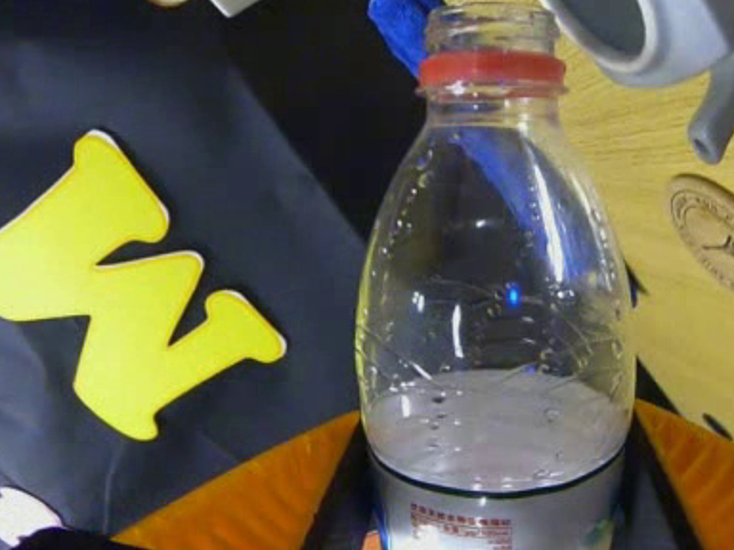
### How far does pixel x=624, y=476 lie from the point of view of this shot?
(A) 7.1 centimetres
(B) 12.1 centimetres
B

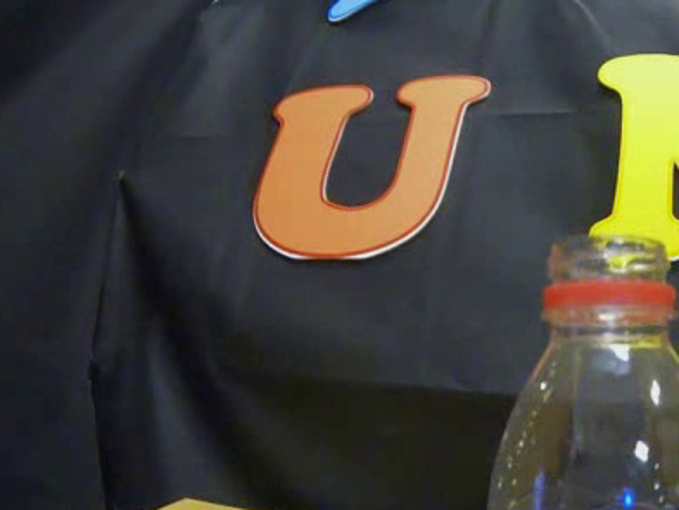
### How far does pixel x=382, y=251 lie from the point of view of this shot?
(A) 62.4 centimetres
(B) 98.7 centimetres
A

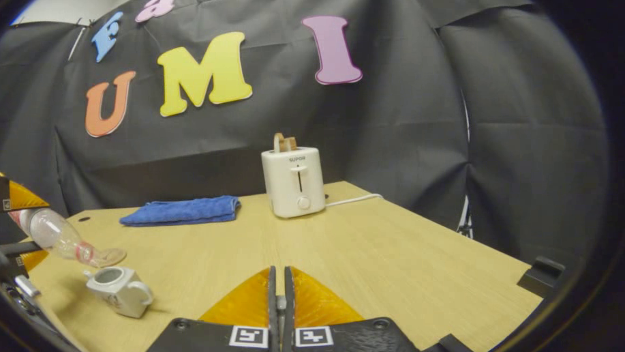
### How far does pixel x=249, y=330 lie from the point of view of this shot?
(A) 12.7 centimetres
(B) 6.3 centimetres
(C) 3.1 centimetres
B

